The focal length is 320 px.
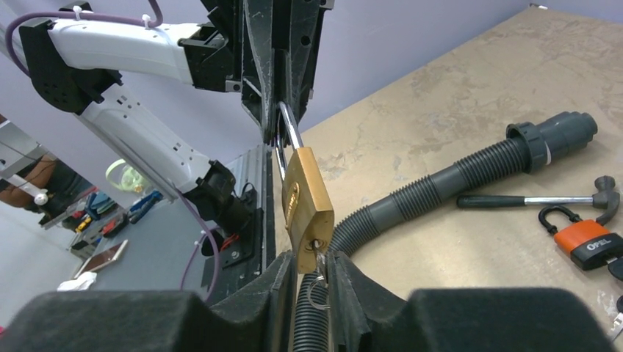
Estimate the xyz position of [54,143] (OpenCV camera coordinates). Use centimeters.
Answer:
(-76.3, -10.7, 91.6)

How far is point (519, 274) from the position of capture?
348 mm

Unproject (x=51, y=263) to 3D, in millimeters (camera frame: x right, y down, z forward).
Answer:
(-1890, 596, 2238)

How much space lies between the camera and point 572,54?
1.787 feet

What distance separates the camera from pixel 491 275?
0.36 metres

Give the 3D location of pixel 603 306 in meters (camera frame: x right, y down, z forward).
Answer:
(0.267, 0.118, 0.295)

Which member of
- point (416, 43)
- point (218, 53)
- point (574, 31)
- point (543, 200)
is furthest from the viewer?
point (416, 43)

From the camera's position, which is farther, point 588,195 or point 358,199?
point 358,199

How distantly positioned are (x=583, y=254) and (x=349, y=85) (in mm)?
609

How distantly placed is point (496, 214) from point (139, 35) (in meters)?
0.49

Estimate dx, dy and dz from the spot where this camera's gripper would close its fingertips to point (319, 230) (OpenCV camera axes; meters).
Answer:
(0.004, -0.011, 0.014)

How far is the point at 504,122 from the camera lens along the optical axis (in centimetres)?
51.5

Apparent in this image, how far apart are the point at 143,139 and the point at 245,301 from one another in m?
0.49

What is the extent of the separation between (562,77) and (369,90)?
0.41 m

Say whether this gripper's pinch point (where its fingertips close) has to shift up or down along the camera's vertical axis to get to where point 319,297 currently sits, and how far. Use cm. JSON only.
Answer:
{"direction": "down", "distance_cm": 11.7}

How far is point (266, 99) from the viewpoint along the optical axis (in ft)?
0.74

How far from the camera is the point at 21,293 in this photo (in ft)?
6.70

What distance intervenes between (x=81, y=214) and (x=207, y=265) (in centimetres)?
112.3

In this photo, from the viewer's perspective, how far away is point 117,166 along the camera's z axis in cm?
95.4

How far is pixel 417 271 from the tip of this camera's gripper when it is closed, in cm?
30.6

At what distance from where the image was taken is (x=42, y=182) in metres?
1.47

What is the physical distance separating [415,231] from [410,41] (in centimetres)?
51.1

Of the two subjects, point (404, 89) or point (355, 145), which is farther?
point (404, 89)

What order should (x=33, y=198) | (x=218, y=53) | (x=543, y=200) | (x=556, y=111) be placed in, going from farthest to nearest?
1. (x=33, y=198)
2. (x=556, y=111)
3. (x=543, y=200)
4. (x=218, y=53)

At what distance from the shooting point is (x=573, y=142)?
0.39 m

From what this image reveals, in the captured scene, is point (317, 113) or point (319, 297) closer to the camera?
point (319, 297)

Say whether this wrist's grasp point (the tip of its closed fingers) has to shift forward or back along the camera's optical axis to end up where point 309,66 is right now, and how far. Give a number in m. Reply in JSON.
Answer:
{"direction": "forward", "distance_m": 0.130}
